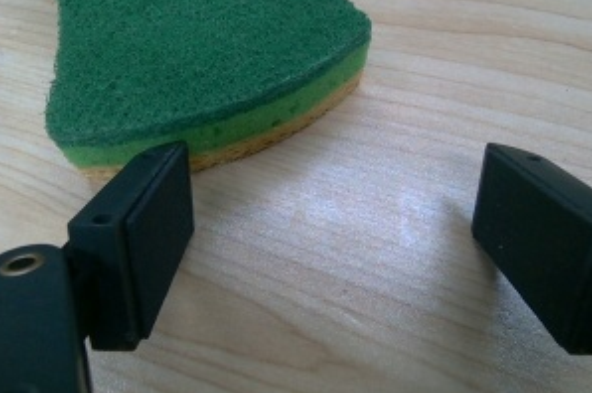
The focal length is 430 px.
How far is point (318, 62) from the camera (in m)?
0.098
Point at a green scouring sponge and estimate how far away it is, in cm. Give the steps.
Location: (215, 42)
Opposite edges: (60, 46), (366, 46)
Apparent size = 366 - 60 = 306 px
True size ≈ 7.2 cm
Distance = focal length × true size / apparent size = 430 × 7.2 / 306 = 10.1 cm
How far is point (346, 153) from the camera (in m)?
0.117
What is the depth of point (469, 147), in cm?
11.8
